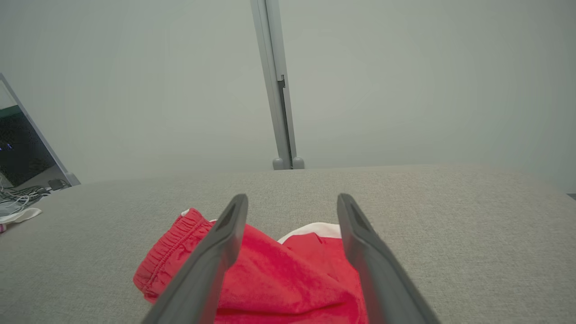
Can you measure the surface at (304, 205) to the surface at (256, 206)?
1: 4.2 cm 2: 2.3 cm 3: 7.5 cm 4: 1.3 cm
3
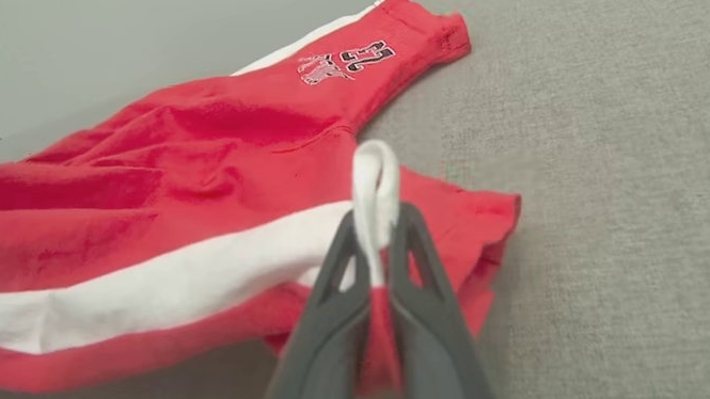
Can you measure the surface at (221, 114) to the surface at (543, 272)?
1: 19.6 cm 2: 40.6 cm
1
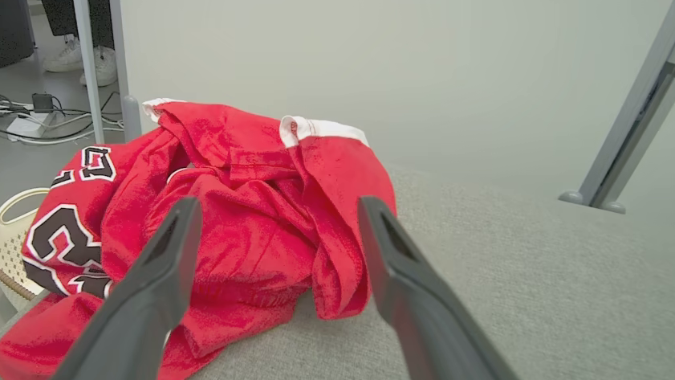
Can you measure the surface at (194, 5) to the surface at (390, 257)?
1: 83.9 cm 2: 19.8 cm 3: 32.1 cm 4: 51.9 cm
1
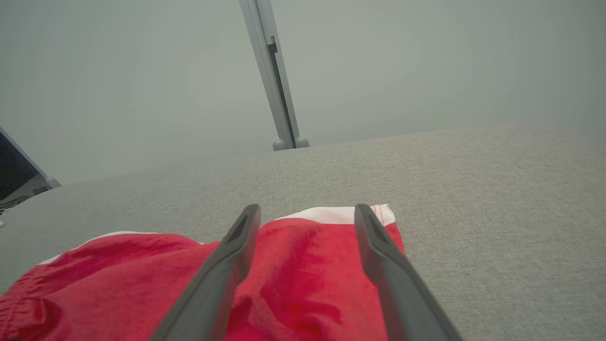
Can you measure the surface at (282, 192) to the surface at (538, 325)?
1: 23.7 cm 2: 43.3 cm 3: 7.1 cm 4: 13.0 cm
1
